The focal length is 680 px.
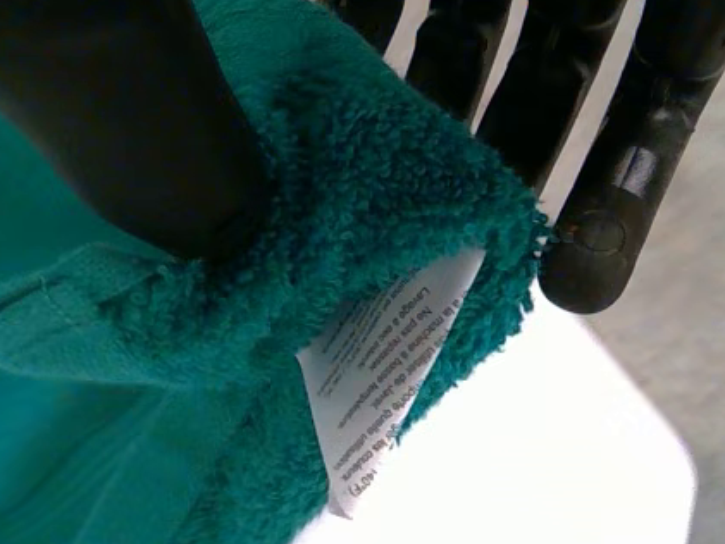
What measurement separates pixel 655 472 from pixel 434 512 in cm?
31.6

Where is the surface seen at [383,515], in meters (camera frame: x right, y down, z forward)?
(0.013, 0.147, 0.404)

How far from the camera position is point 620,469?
0.603 meters

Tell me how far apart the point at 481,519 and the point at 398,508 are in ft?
0.239

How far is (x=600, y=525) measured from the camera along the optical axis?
53.2 cm

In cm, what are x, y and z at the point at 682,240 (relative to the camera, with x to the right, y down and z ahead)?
(31.1, -3.1, 65.3)

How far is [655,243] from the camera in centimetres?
66.7

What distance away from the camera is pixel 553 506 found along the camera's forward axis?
509 mm

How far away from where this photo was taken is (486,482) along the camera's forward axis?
47.6 centimetres

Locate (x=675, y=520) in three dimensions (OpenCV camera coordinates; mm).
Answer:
(290, 231, 613)

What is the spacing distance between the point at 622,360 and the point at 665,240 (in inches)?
5.64

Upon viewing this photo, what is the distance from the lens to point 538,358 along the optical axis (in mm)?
623

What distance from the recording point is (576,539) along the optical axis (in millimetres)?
503

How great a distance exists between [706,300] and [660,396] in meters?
0.122

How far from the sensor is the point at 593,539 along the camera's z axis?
0.517 metres

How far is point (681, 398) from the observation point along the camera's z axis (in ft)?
2.313
